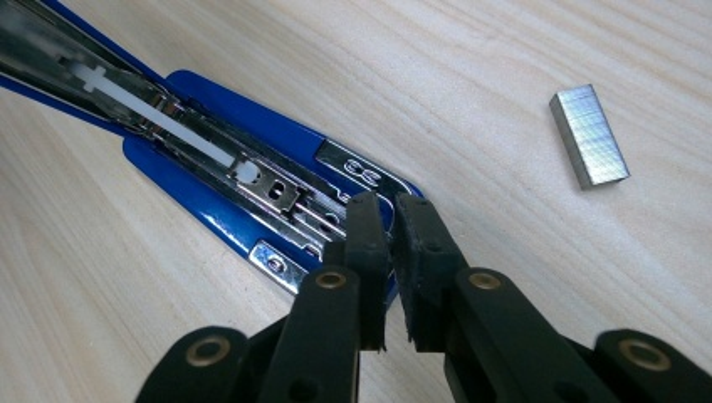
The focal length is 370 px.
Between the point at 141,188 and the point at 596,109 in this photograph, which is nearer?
the point at 596,109

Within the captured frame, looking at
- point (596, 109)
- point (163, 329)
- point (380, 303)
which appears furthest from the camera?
point (163, 329)

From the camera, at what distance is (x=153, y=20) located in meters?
0.185

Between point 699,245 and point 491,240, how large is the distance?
0.065m

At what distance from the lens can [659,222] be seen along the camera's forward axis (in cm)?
12.3

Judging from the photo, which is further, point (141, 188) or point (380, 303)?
point (141, 188)

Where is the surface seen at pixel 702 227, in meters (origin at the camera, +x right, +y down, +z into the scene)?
(0.115, 0.009, 0.121)

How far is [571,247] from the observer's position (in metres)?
0.127

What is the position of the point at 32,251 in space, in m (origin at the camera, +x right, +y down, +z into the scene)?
(-0.151, 0.023, 0.169)

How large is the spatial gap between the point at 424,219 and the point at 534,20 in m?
0.119

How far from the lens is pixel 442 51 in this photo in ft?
0.497

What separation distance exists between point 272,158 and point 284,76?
0.045 metres

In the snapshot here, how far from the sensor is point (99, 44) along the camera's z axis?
135 mm

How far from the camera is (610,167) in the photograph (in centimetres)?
12.2

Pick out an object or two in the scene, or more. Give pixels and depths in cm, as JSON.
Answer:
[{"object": "metal staple channel", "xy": [209, 155], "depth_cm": 13.9}]

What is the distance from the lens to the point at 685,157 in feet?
0.413

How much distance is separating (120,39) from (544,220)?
0.217 m

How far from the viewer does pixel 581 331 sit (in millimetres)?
121
